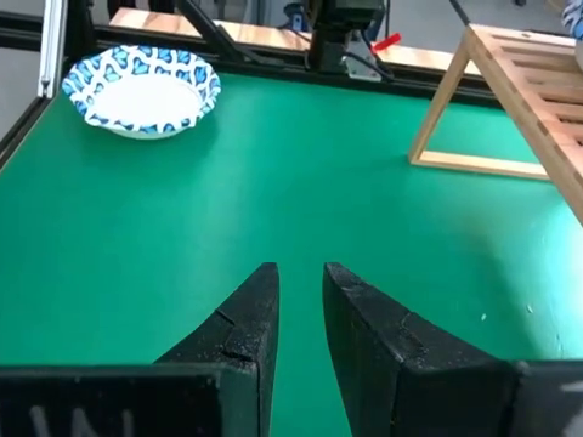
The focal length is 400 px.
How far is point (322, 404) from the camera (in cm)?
29.3
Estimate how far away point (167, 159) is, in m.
0.455
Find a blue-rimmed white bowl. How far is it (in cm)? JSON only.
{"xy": [142, 90], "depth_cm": 53.1}
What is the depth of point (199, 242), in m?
0.381
